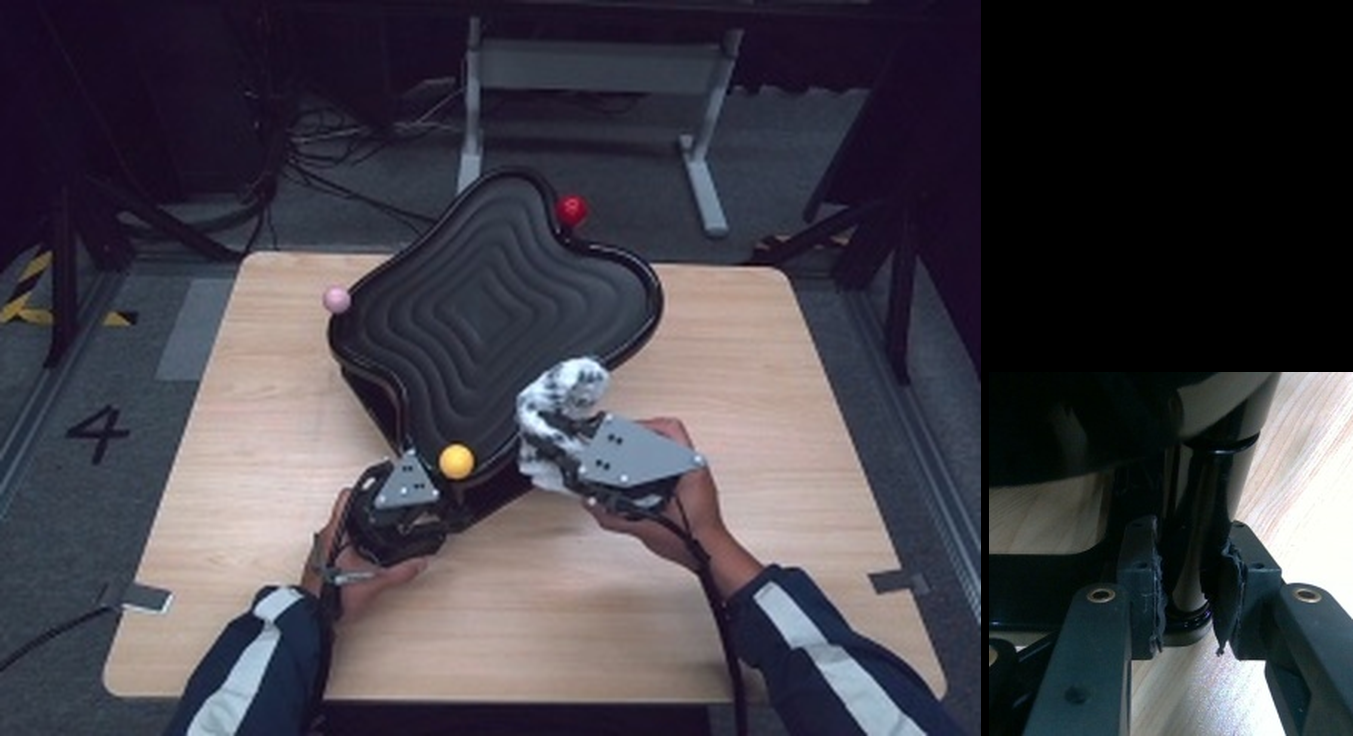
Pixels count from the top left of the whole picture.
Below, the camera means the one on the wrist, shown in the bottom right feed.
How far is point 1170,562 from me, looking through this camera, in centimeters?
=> 8.8 cm.
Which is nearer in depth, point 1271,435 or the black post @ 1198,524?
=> The black post @ 1198,524.
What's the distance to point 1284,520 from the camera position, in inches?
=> 5.7 in.
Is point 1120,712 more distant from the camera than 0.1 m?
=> No.
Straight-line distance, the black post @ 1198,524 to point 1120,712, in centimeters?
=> 4.5 cm.
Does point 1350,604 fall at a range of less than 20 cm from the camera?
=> Yes.
